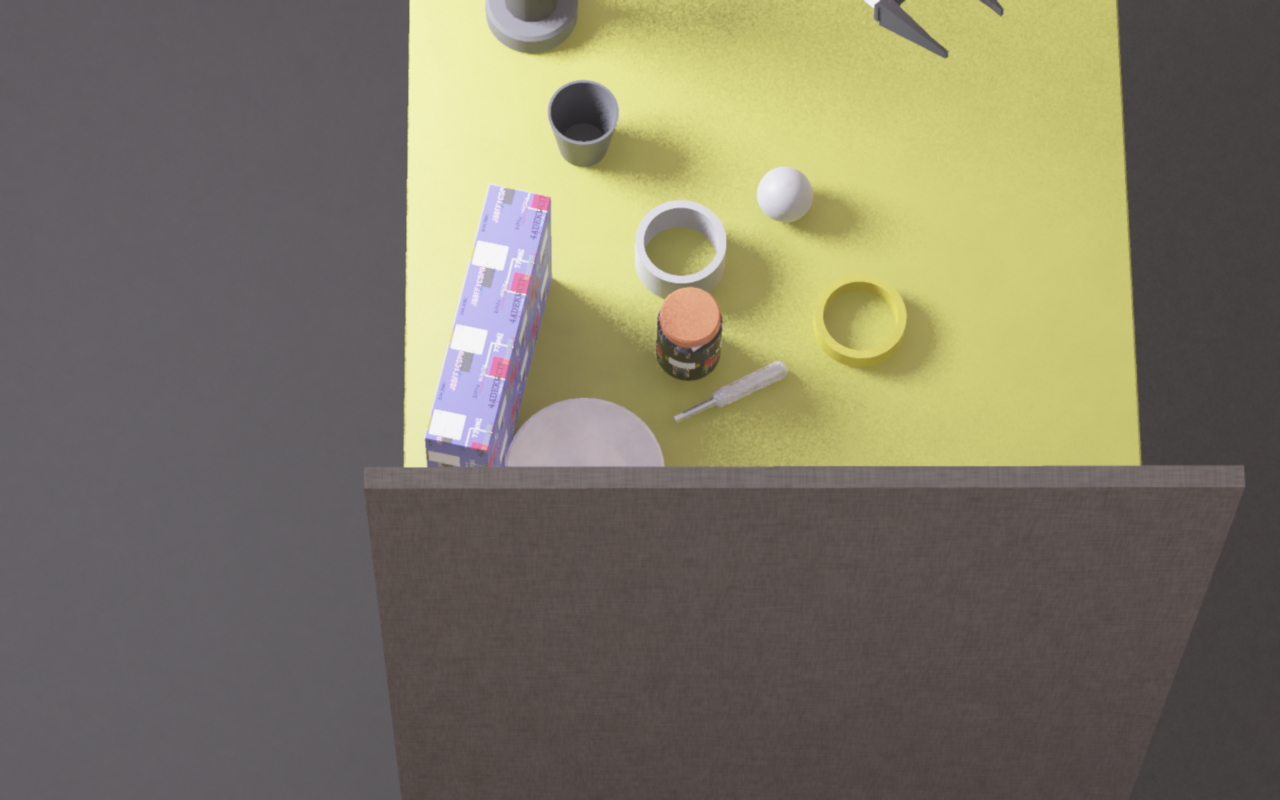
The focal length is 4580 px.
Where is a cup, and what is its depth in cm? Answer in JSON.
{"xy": [583, 121], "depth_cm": 471.4}
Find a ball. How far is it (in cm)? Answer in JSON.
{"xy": [785, 194], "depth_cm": 463.4}
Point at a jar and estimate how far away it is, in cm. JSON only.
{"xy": [689, 334], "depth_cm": 452.6}
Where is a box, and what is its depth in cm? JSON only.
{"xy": [493, 333], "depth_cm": 441.8}
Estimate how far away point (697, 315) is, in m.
4.534
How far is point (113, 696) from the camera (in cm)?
546.6
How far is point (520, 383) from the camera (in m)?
4.554
